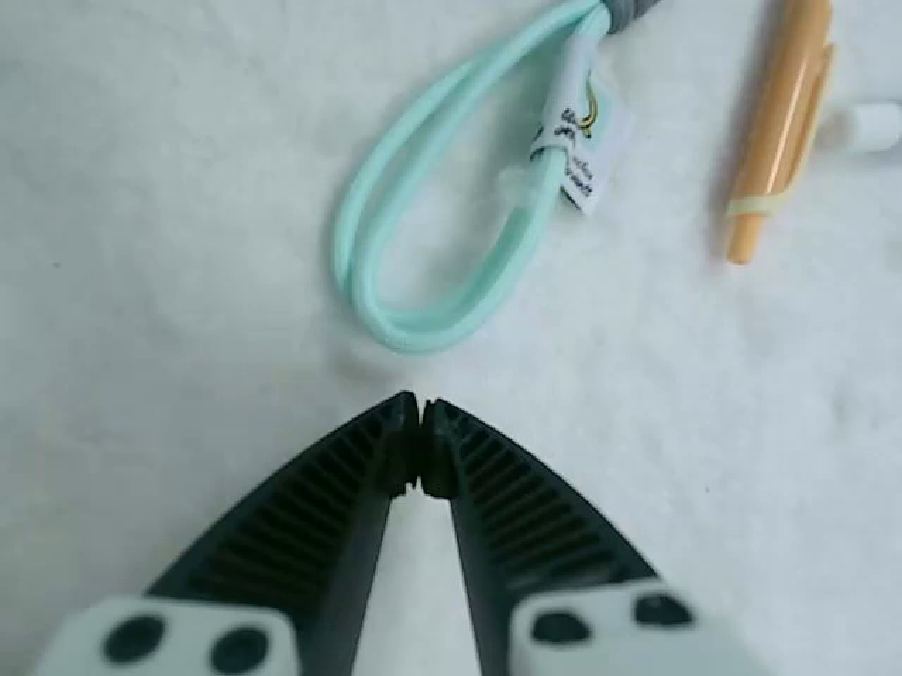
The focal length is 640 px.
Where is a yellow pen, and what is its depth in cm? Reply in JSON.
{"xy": [775, 127], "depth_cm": 16.7}
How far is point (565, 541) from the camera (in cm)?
9.5
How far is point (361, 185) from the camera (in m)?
0.15
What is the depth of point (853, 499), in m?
0.17
